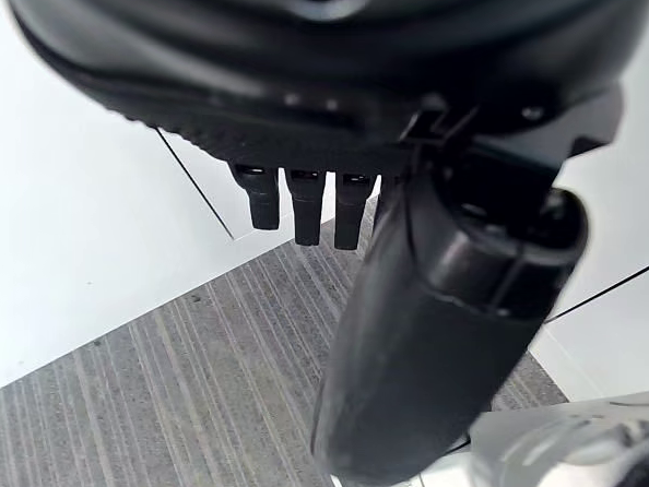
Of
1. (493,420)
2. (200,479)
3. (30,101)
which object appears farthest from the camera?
(200,479)

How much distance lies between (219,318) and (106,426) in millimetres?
272

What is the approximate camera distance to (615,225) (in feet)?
1.088

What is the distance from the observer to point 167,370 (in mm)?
673

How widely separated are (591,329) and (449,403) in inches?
20.66

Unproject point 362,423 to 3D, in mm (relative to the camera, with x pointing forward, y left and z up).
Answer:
(75, -9, -42)

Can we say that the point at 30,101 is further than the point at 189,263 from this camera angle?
No

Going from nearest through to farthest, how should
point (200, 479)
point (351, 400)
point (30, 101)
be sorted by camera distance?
point (351, 400)
point (30, 101)
point (200, 479)

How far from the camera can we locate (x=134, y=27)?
5.1 centimetres

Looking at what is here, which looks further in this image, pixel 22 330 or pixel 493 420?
pixel 22 330

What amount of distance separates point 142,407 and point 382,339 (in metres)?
0.747

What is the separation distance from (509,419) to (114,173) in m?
0.514

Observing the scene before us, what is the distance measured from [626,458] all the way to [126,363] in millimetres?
796

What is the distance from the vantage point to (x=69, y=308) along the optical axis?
0.621 metres

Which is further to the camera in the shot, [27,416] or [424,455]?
[27,416]

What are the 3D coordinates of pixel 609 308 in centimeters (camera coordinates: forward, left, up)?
(39.5, -36.1, -8.2)

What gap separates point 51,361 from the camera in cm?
70.4

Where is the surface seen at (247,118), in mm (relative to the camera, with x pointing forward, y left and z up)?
(62, 14, 23)

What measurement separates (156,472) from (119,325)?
299 millimetres

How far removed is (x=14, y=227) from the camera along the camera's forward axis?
456mm

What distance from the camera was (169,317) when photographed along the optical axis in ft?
2.374

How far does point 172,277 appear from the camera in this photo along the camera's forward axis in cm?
69.1

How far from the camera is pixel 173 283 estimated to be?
0.707 metres
